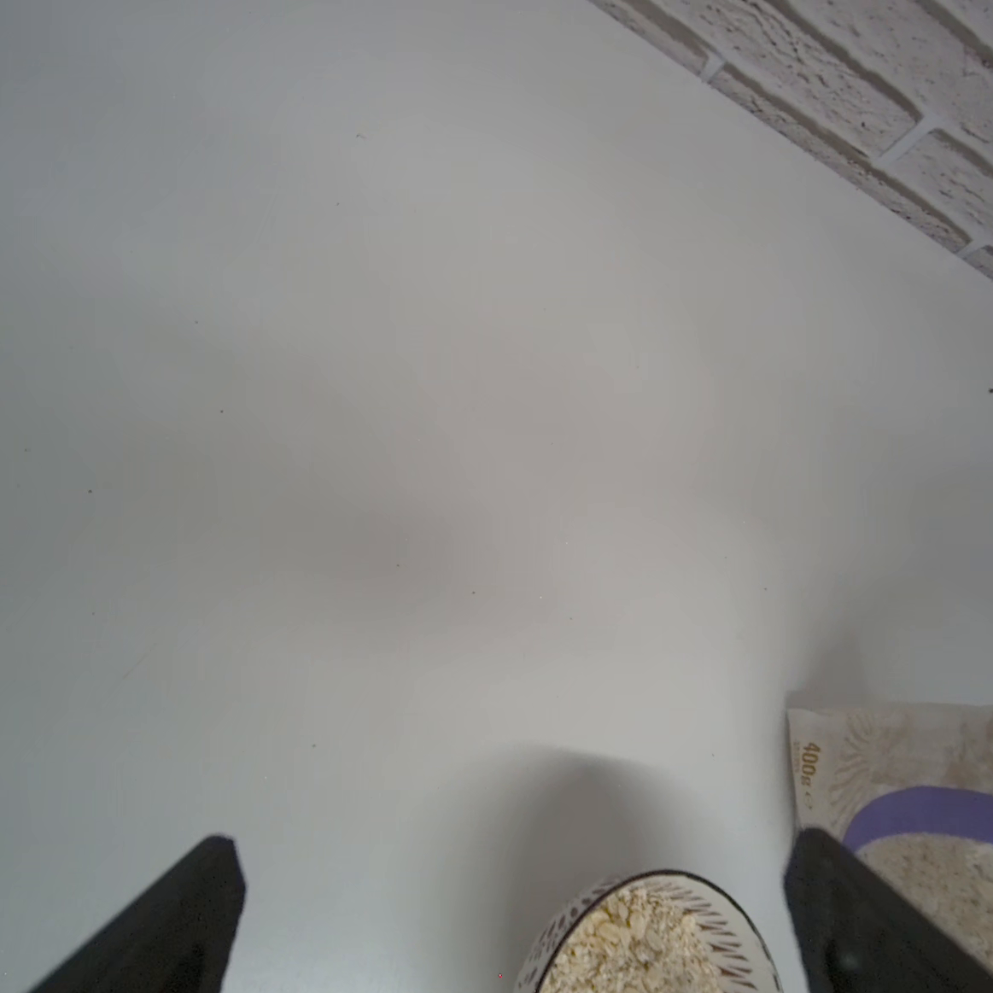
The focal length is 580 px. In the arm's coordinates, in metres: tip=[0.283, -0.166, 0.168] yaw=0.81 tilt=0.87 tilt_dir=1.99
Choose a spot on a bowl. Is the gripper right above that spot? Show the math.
Bowl: at (746, 977)
Going straight down, the gripper lands at: (363, 771)
Offset right in the picture ≈ 0.146 m
Offset up in the picture ≈ -0.072 m
Picture right, in the arm's axes = (cos(yaw), sin(yaw)) = (cos(0.81), sin(0.81)) = (0.689, 0.724)
Picture up, in the arm's axes = (-sin(yaw), cos(yaw)) = (-0.724, 0.689)
Move = offset right * picture right + offset up * picture up = 0.146 * (0.689, 0.724) + (-0.072) * (-0.724, 0.689) = (0.153, 0.056) m
New position = tip + move = (0.283, -0.166) + (0.153, 0.056) = (0.436, -0.110) m
Length of the move = sqrt(0.153^2 + 0.056^2) = 0.163 m
Lined up (within 0.02 m)? 0.163 >= 0.02, so no
